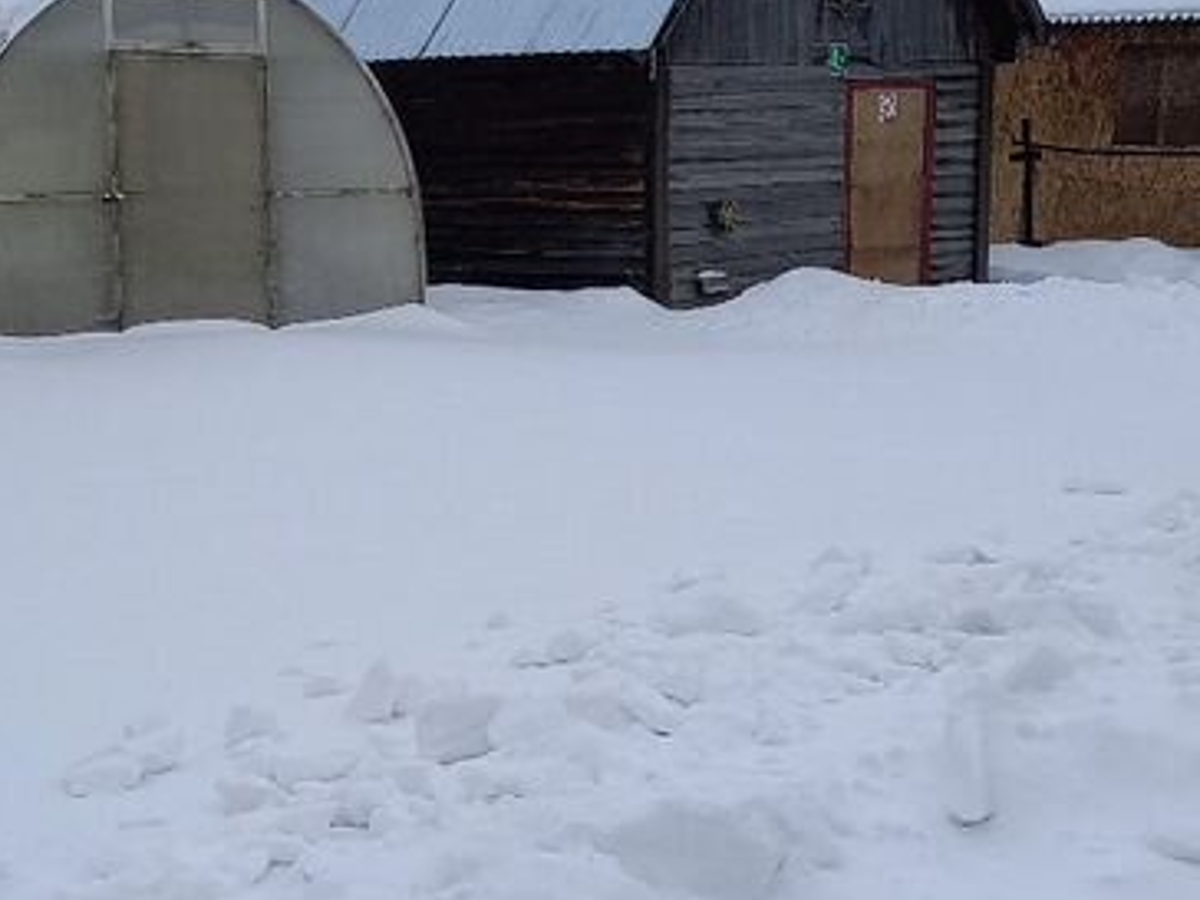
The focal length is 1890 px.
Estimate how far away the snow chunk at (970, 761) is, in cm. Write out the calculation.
Opposite edges: (967, 691), (972, 831)
Physical span: about 33.3 cm
Span in the image = sqrt((972 - 967)^2 + (831 - 691)^2) = 140 px
Depth = focal length * physical span / span in the image = 1890 * 33.3 / 140 = 449.5 cm
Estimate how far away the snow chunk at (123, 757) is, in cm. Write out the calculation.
Opposite edges: (63, 790), (181, 735)
Physical span: about 33.6 cm
Span in the image = sqrt((181 - 63)^2 + (790 - 735)^2) = 130 px
Depth = focal length * physical span / span in the image = 1890 * 33.6 / 130 = 488.5 cm
